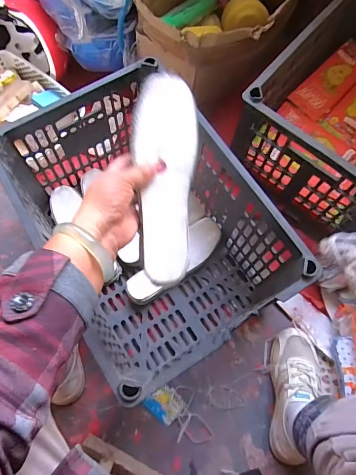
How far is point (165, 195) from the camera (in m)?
0.411
